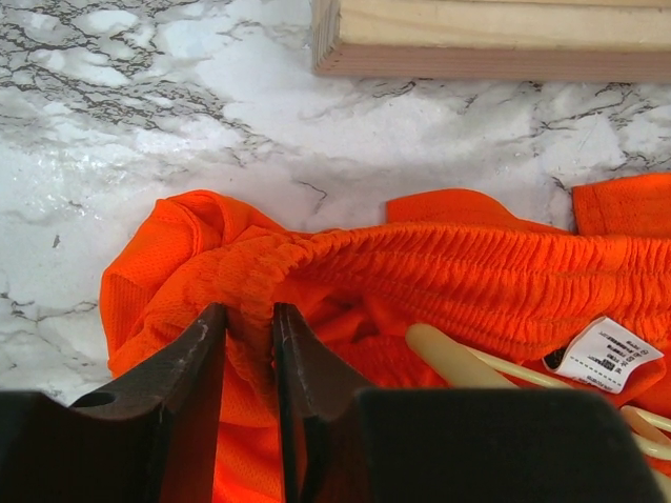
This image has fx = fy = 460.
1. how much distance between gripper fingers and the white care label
14.5 cm
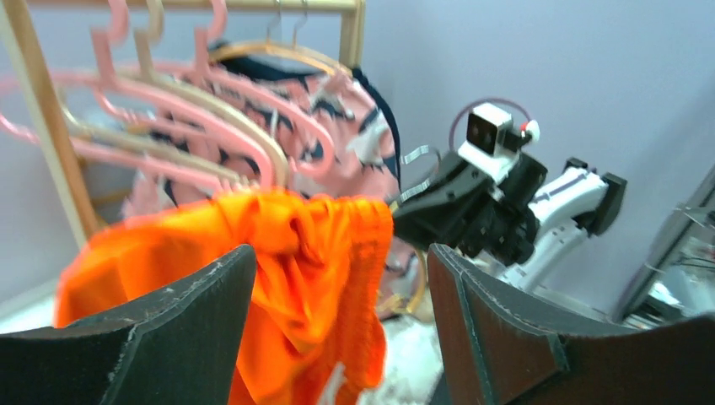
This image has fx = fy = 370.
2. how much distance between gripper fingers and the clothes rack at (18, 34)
38.4 cm
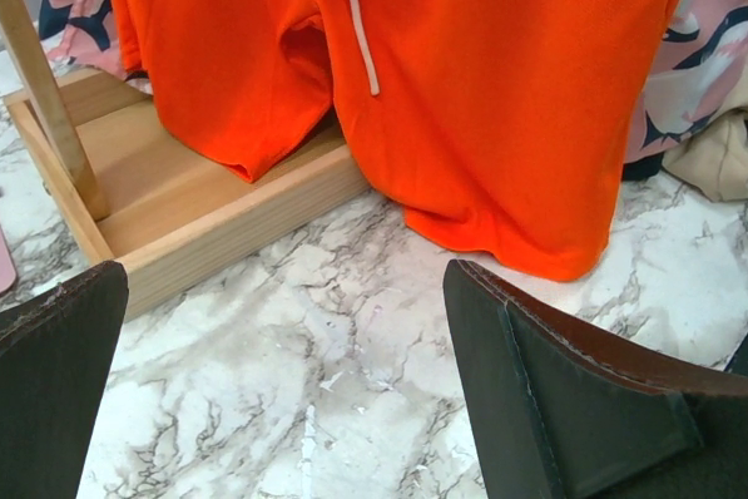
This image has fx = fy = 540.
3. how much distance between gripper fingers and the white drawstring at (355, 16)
29.1 cm
